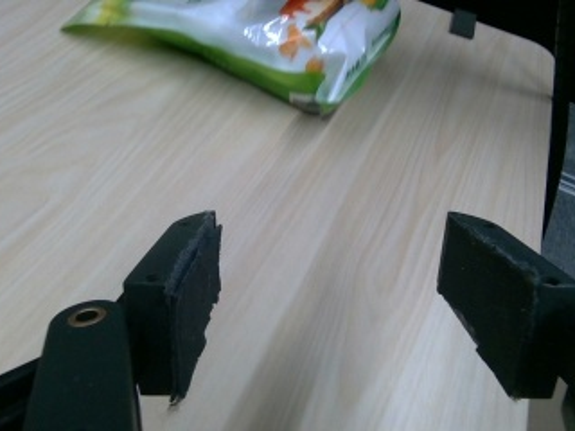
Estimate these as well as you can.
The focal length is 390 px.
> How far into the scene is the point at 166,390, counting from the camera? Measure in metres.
0.071
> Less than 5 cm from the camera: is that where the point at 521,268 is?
no
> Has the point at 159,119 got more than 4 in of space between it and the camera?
yes
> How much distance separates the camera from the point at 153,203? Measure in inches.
7.5
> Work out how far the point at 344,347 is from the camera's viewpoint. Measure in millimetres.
161
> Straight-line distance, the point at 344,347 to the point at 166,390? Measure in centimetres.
10.3
